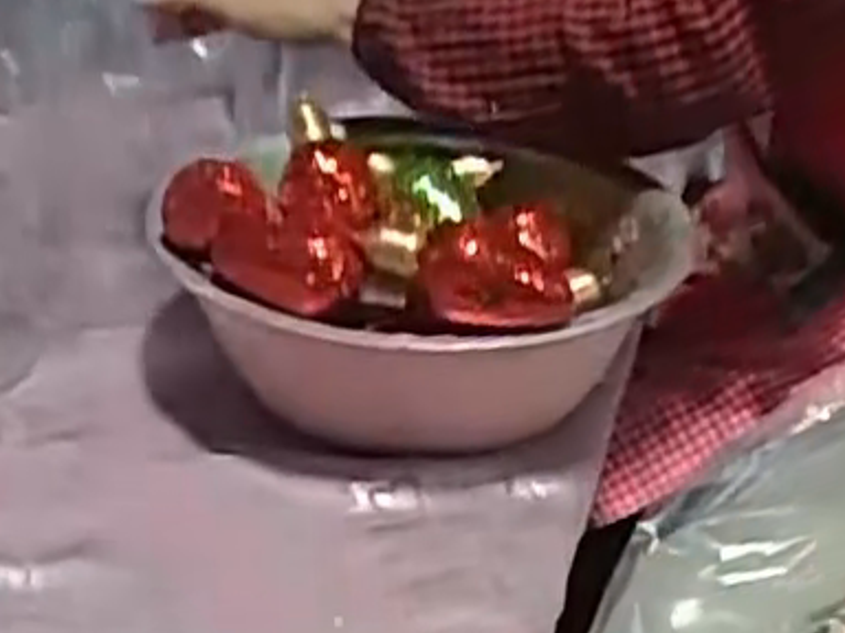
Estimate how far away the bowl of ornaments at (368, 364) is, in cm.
79.2
